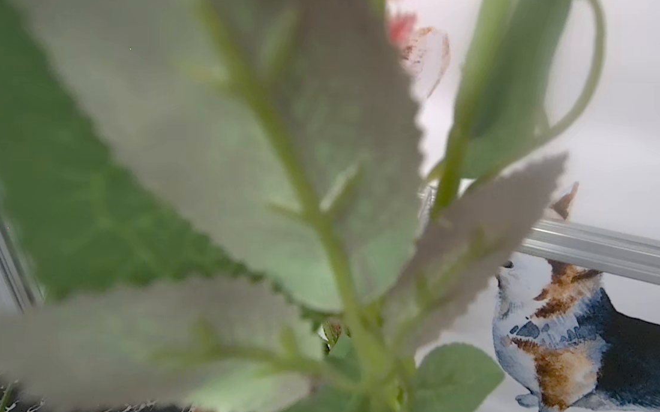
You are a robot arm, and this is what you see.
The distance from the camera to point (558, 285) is 42.6 cm.
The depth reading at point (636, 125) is 33.4 cm.
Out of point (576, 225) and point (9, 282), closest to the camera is point (576, 225).
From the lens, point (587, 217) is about 38.3 cm away.
